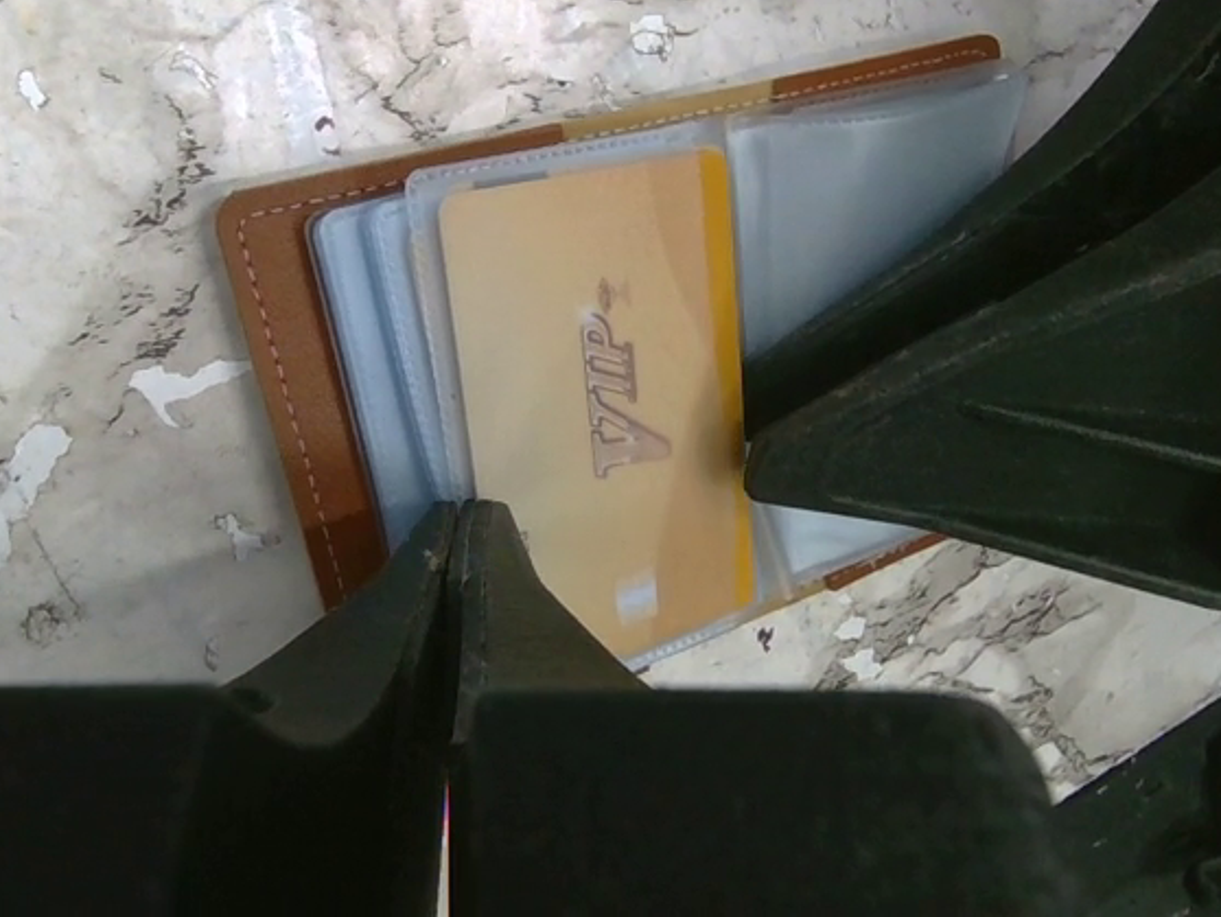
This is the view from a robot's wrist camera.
Q1. Can you tell how far the gold credit card is from the camera? Give it in cm. Leave out the unit.
A1. 15

Q2. In the real world, how long is the gold credit card? Give it in cm. Leave out the unit.
A2. 9

